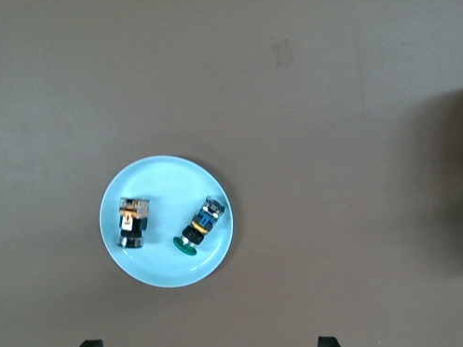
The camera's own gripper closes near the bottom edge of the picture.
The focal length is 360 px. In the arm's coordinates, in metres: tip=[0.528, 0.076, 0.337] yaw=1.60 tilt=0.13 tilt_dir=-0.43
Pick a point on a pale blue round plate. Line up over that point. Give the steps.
Pale blue round plate: pixel (175, 185)
Going straight down, the gripper lands at: (242, 202)
Offset right in the picture ~ -0.092 m
Offset up in the picture ~ 0.026 m
Picture right, in the arm's axes = (cos(yaw), sin(yaw)) = (cos(1.60), sin(1.60)) = (-0.029, 1.000)
Picture up, in the arm's axes = (-sin(yaw), cos(yaw)) = (-1.000, -0.029)
Move = offset right * picture right + offset up * picture up = -0.092 * (-0.029, 1.000) + 0.026 * (-1.000, -0.029) = (-0.023, -0.093) m
New position = tip + move = (0.528, 0.076) + (-0.023, -0.093) = (0.505, -0.017) m
Distance to move = sqrt((-0.023)**2 + (-0.093)**2) = 0.096 m
Already lined up (within 0.02 m)? 0.096 >= 0.02, so no
